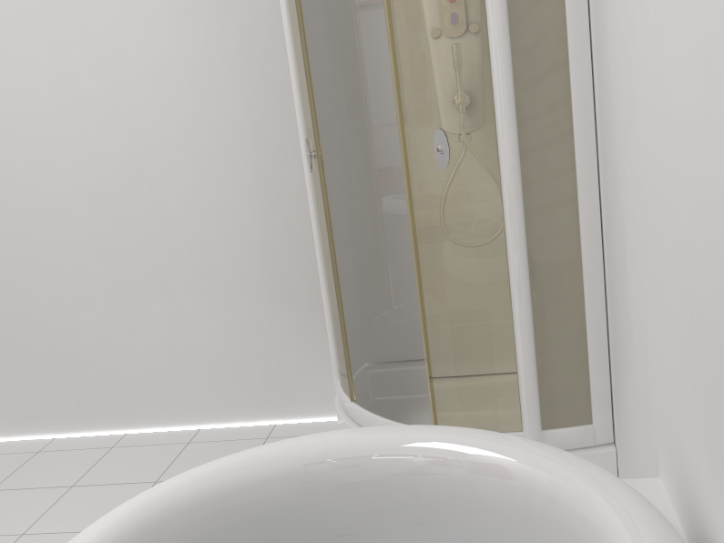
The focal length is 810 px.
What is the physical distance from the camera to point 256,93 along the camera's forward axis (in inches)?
121

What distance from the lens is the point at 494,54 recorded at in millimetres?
2034

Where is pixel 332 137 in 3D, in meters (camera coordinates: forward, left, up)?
(3.03, 0.11, 0.50)

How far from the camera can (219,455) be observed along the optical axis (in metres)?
3.14

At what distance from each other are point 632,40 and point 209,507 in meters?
1.14

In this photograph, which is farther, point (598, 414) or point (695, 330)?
point (598, 414)

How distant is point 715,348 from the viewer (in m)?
1.04

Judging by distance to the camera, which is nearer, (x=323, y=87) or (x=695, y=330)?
(x=695, y=330)

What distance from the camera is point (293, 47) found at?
102 inches

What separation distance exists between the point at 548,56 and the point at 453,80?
25 cm

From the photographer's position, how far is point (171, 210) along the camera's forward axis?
10.6 feet

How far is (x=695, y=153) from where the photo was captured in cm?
107

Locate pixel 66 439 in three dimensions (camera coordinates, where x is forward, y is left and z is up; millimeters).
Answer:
(3521, 1279, -727)

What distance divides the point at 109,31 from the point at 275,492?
2239 millimetres

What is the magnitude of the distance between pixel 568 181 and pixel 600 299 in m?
0.33

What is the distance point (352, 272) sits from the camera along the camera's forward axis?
124 inches

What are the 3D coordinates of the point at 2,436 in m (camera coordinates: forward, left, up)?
(3.61, 1.59, -0.73)

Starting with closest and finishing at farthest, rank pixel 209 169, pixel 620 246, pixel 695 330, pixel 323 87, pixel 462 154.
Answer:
pixel 695 330, pixel 620 246, pixel 462 154, pixel 323 87, pixel 209 169

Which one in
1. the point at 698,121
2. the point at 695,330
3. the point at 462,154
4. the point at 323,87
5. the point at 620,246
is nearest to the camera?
the point at 698,121

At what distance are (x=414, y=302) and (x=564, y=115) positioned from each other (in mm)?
1231

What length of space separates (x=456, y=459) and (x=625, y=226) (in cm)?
66

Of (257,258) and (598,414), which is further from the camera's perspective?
(257,258)

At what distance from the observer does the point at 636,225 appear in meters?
1.60
